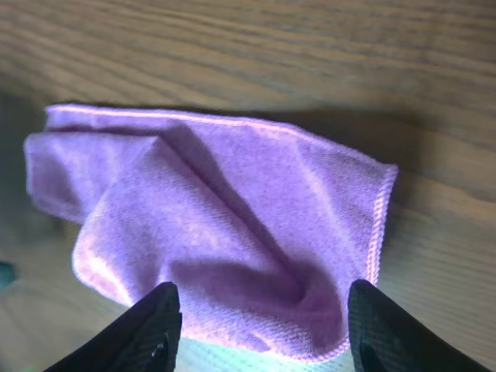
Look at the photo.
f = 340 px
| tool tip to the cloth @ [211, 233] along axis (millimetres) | 117 |
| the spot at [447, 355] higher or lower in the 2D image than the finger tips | lower |
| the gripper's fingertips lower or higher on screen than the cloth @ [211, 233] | lower |
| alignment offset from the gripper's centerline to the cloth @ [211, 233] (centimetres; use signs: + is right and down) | (-3.3, 5.0) |
